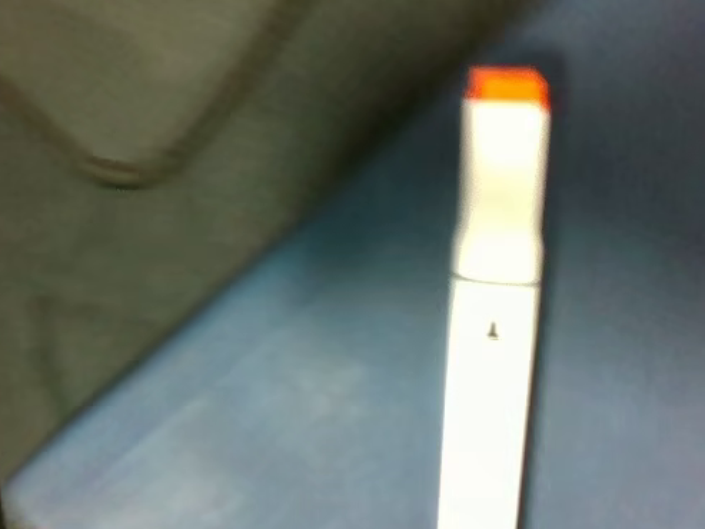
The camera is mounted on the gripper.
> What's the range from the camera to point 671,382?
7.1 in.
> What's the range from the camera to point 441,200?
7.0 in.
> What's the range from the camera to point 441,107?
7.0 in.
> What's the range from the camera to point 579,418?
7.2 in.
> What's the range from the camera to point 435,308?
7.2 in.
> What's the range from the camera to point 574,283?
7.0 in.
